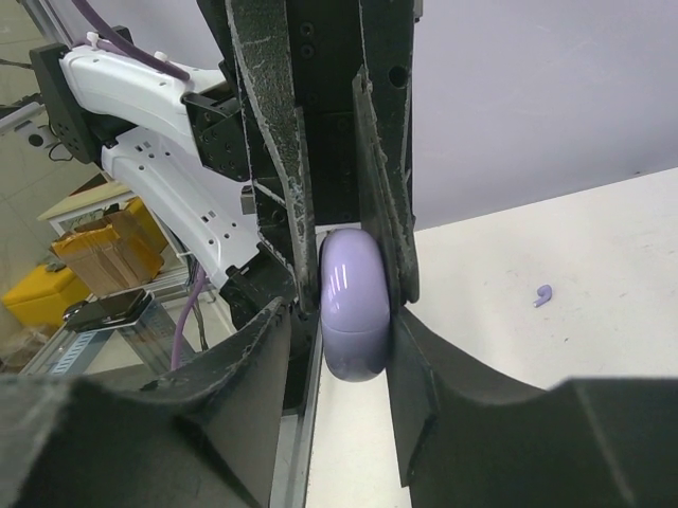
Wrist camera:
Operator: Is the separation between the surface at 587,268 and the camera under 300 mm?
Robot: no
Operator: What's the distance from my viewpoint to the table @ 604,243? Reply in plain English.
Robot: The depth is 522 mm.
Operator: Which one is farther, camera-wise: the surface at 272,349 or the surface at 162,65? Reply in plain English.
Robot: Probably the surface at 162,65.
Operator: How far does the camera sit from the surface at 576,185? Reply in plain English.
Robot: It's about 722 mm away.
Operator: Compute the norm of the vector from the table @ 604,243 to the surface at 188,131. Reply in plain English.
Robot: roughly 506 mm
